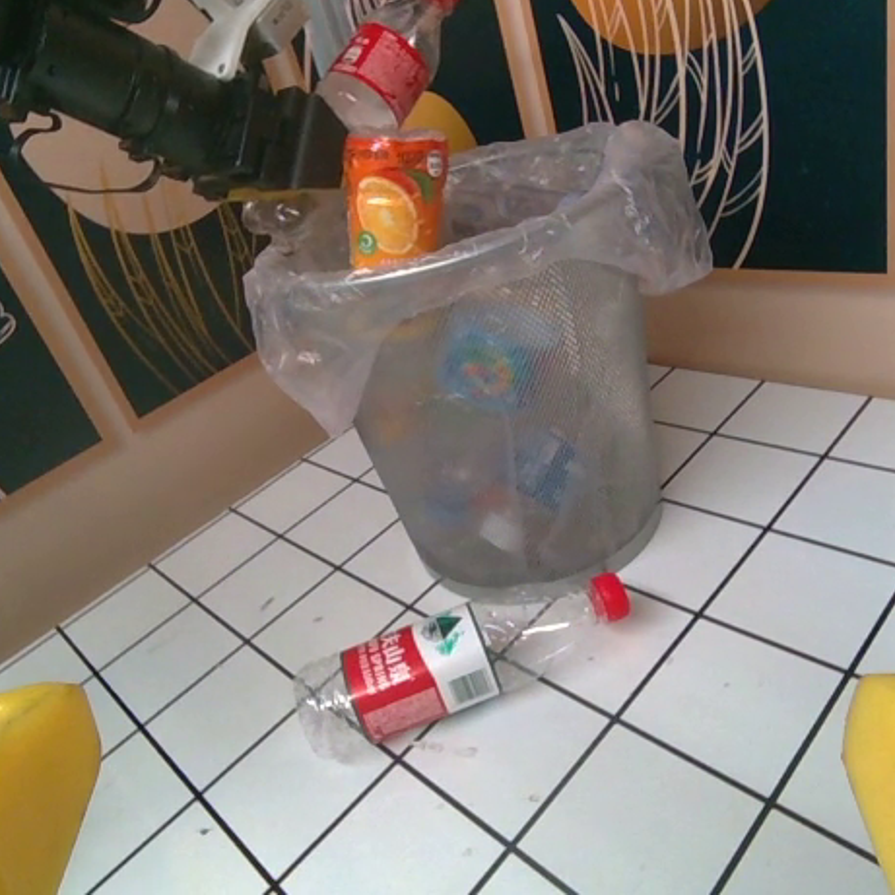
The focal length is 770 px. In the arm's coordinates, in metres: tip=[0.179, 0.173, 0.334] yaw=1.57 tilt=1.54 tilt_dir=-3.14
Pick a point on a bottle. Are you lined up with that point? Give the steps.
Bottle: at (398, 682)
Spot straight below the gripper: below the image
Gap right in the image ~ -0.110 m
Gap up in the image ~ 0.281 m
Image right, in the arm's axes = (cos(yaw), sin(yaw)) = (cos(1.57), sin(1.57)) = (0.001, 1.000)
Image up, in the arm's axes = (-sin(yaw), cos(yaw)) = (-1.000, 0.001)
Move = gap right * image right + gap up * image up = -0.110 * (0.001, 1.000) + 0.281 * (-1.000, 0.001) = (-0.281, -0.110) m
Goal = tip + move = (0.179, 0.173) + (-0.281, -0.110) = (-0.102, 0.063) m
Distance to move = sqrt((-0.281)**2 + (-0.110)**2) = 0.302 m
Lined up (within 0.02 m)? 0.302 >= 0.02, so no
